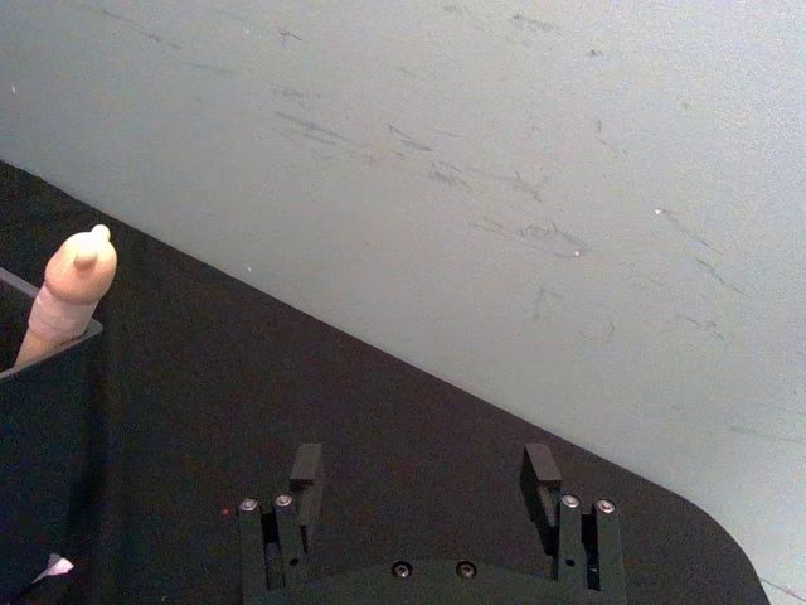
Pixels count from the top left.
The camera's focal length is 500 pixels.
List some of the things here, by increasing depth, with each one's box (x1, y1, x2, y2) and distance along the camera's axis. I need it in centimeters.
- beige rubber doll: [15, 224, 117, 366]; 14.1 cm
- black plastic bin: [0, 268, 102, 602]; 15.6 cm

